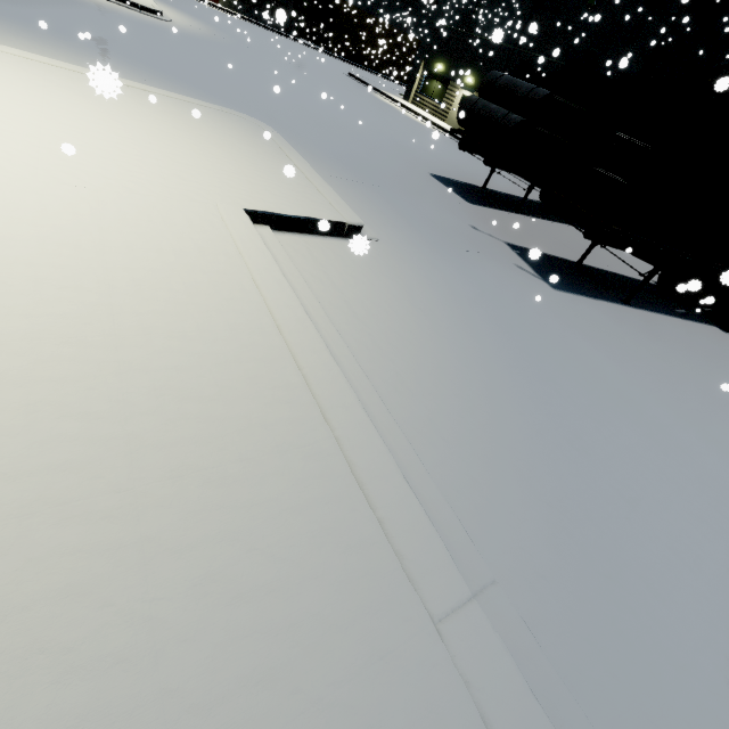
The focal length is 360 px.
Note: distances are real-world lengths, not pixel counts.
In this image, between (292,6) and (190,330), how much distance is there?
55.2 m

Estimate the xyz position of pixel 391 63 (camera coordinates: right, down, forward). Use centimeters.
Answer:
(365, -4112, 4975)

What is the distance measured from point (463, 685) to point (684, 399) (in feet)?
21.0

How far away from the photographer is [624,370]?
5977 mm

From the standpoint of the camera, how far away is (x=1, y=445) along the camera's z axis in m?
1.90

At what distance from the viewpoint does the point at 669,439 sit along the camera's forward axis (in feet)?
15.9

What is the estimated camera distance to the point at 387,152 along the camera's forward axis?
1270 centimetres

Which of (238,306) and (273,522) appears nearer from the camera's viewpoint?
(273,522)

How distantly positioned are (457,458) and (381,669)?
5.98ft

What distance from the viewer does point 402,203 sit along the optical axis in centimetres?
870

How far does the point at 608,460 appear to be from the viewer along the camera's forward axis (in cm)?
405

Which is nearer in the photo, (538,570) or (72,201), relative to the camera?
(538,570)

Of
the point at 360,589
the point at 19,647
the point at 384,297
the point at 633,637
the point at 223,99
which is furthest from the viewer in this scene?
the point at 223,99

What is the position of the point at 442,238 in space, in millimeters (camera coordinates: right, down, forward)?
(1667, -2688, 7785)

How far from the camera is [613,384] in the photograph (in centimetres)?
548

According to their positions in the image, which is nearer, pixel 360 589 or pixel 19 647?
pixel 19 647

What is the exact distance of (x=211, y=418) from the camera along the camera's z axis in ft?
8.00

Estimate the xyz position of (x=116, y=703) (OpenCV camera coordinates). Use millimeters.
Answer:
(-958, 1310, 1409)

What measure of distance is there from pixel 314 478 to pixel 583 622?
2166 millimetres

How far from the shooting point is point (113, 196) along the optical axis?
13.2 ft

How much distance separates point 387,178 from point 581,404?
801 centimetres

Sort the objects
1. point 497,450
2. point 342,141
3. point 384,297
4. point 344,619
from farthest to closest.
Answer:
1. point 342,141
2. point 384,297
3. point 497,450
4. point 344,619

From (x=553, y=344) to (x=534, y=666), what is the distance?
4612mm
